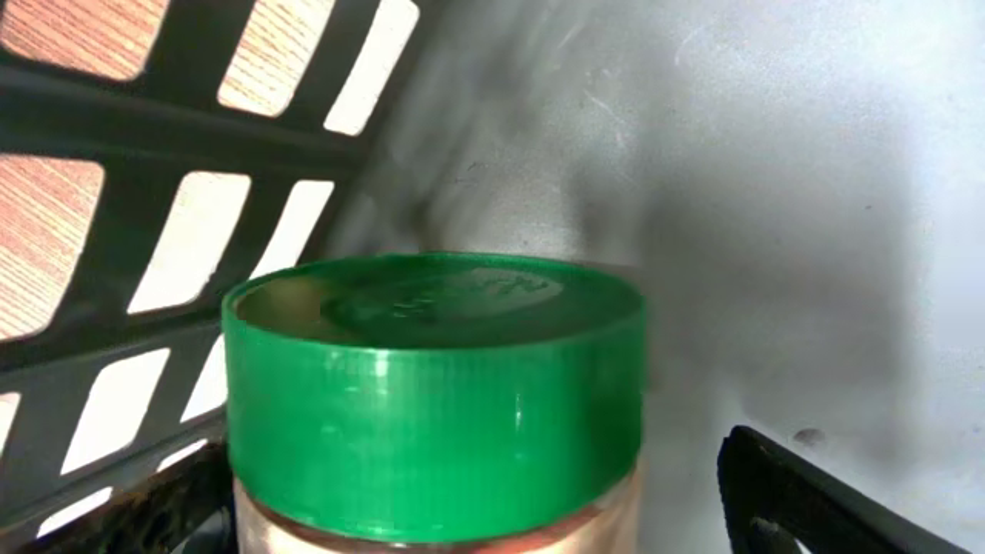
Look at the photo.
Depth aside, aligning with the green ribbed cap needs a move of 2 cm to the left and 3 cm up.
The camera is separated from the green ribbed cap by 6 cm.
